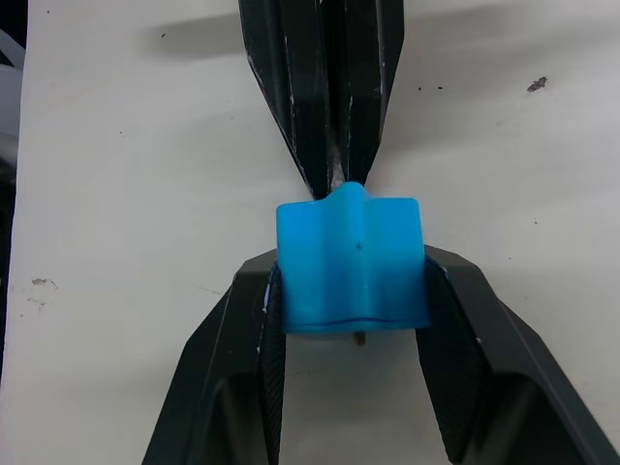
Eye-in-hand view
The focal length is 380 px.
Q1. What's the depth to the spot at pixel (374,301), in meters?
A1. 0.075 meters

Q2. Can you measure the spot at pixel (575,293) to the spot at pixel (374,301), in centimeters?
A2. 5.6 centimeters

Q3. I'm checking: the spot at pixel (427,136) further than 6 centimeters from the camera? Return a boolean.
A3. True

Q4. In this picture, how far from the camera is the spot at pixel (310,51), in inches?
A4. 3.3 inches

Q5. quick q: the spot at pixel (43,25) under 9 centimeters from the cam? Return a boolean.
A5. False

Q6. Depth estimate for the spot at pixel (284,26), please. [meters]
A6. 0.083 meters

